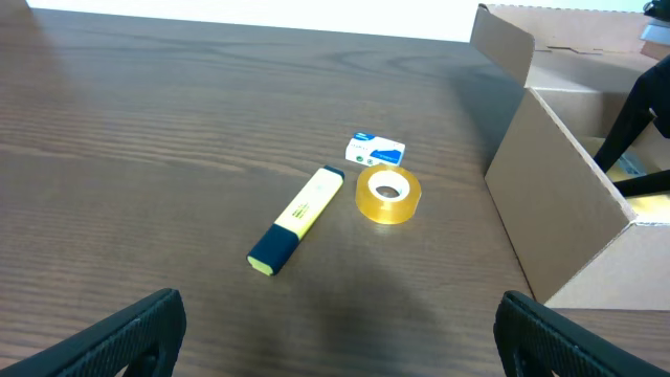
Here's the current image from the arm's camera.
[request] camera distance: the surface at (342, 353) less than the surface at (350, 143)?
(A) Yes
(B) No
[reply] A
[request] camera distance: the surface at (217, 148) less than the surface at (229, 243)?
(A) No
(B) Yes
[reply] A
[request] camera distance: the surface at (445, 86) less than the surface at (295, 305)?
(A) No
(B) Yes
[reply] A
[request] the depth at the surface at (96, 235)?
(A) 57.4 centimeters
(B) 125.2 centimeters
(C) 12.1 centimeters
(D) 26.3 centimeters
[reply] D
[request] If you stretched a string from the surface at (229, 243) straight to the surface at (217, 148), how long would it be?
(A) 12.0 centimeters
(B) 6.5 centimeters
(C) 22.0 centimeters
(D) 3.6 centimeters
[reply] A
[request] dist the surface at (350, 143) to the surface at (295, 305)?
(A) 24.1 centimeters
(B) 16.5 centimeters
[reply] B
